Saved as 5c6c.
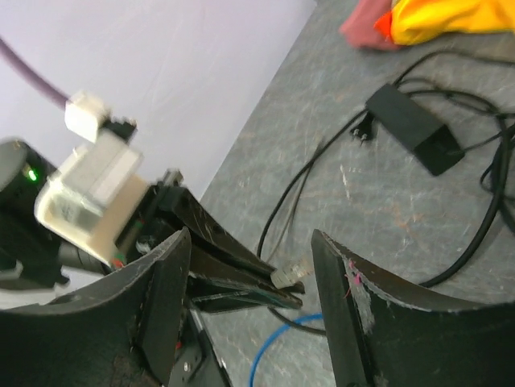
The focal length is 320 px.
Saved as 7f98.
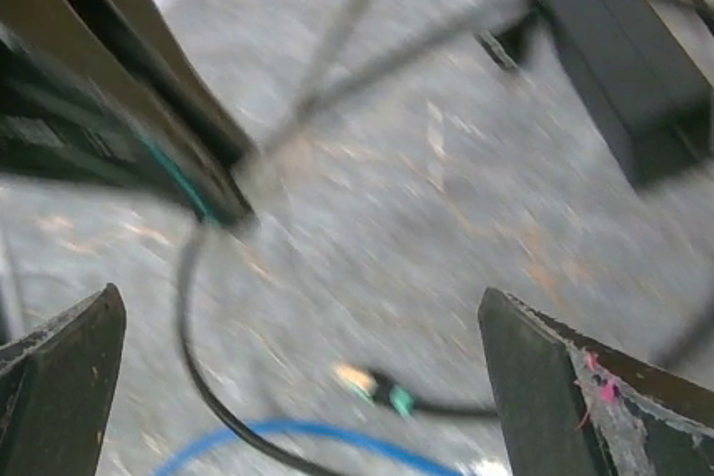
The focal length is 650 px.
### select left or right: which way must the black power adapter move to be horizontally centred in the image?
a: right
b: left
b

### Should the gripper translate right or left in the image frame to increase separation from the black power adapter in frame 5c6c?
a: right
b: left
b

